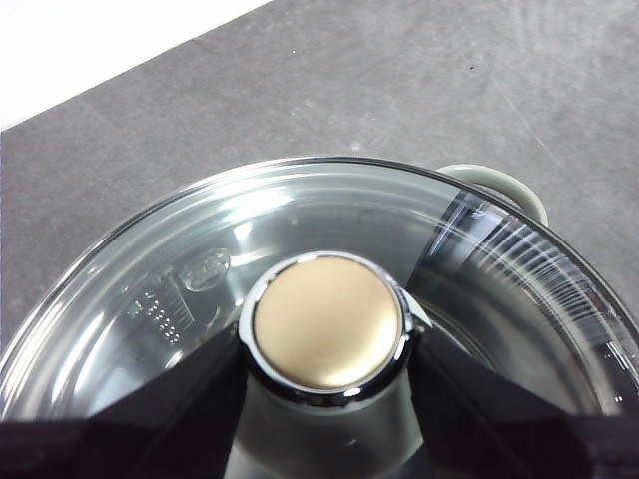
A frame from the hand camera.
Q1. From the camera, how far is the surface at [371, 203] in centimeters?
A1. ~23.7 centimeters

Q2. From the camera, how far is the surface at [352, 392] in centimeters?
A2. ~9.7 centimeters

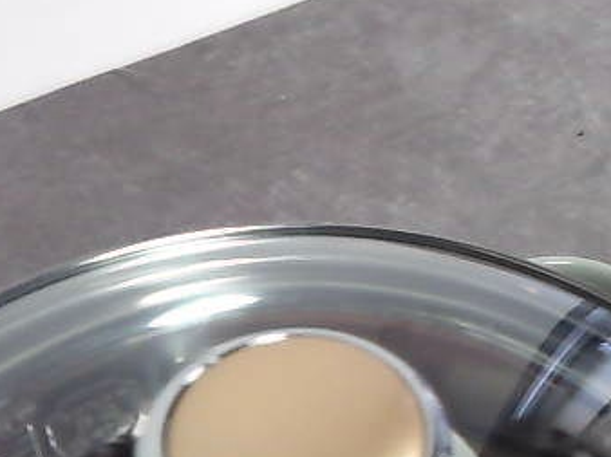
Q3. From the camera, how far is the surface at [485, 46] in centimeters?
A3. ~66.3 centimeters

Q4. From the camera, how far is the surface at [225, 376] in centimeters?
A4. ~13.5 centimeters

